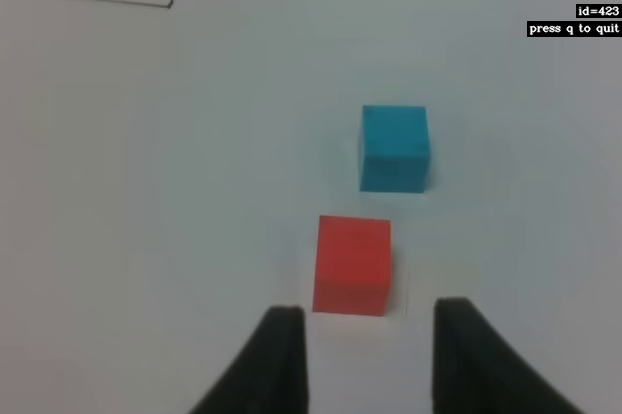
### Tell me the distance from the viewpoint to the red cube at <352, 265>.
36.2 cm

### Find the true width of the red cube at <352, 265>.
4.0 cm

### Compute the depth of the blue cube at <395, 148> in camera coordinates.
41.0 cm

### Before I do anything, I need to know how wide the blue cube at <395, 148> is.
4.1 cm

